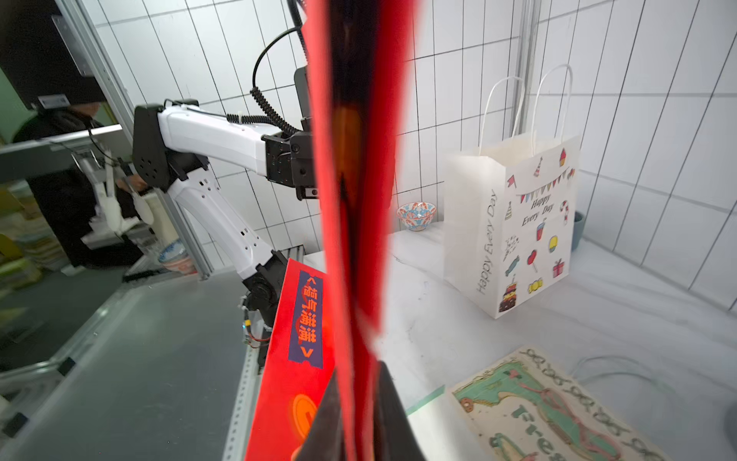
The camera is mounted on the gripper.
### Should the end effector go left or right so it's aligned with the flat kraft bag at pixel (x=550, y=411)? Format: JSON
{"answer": "right"}

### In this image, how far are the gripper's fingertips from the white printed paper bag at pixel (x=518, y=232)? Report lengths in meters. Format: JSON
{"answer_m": 0.427}

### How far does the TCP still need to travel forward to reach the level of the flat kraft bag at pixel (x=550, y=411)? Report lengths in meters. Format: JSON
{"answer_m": 0.143}

